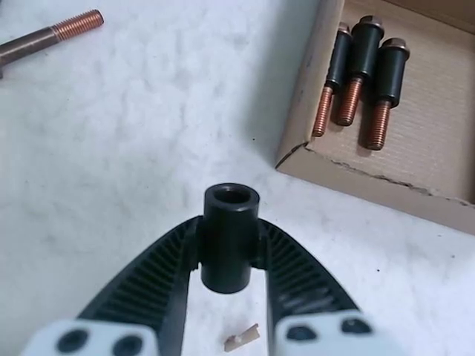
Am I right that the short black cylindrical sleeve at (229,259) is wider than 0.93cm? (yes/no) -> Yes
